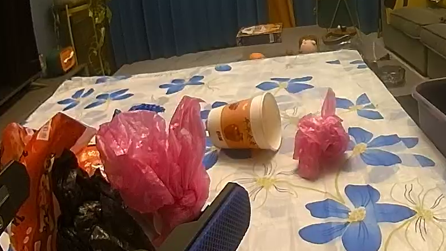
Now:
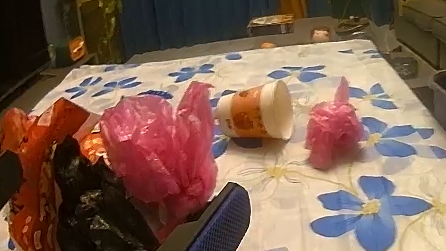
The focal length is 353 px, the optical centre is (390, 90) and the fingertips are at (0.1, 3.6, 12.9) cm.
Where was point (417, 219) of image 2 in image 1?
[402, 226]
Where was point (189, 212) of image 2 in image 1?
[183, 222]
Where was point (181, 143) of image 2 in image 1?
[174, 156]
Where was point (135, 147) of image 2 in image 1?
[130, 161]
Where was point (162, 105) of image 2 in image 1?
[155, 120]
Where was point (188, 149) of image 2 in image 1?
[181, 161]
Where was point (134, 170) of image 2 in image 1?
[130, 183]
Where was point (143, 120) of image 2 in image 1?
[138, 135]
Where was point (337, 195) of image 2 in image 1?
[324, 204]
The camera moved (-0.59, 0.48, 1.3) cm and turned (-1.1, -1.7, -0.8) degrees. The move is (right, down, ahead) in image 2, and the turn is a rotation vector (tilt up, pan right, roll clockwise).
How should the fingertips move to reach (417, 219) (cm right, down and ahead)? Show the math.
Match in image 1: (402, 226)
Lens distortion: small
With the camera's turn undone = (402, 226) rotated by (1.1, 1.7, 0.8) degrees = (411, 219)
Parallax in x = 411 - 417 = -6 px, too small to triangulate
Depth by eye ≈ 29.1 cm
Right of the camera ≈ 2.4 cm
Down from the camera ≈ 11.3 cm
Offset = (right, down, depth) - fingertips = (2.4, 11.3, 29.1) - (0.1, 3.6, 12.9) = (2.3, 7.7, 16.2) cm
Between the fingers? no
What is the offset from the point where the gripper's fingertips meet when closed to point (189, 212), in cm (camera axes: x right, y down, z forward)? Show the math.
Match in image 1: (183, 222)
Lens distortion: too large to triangulate
Depth by eye ≈ 22.9 cm
Right of the camera ≈ -15.6 cm
Down from the camera ≈ 9.5 cm
Offset = (right, down, depth) - fingertips = (-15.6, 9.5, 22.9) - (0.1, 3.6, 12.9) = (-15.7, 5.9, 10.0) cm
Between the fingers? no
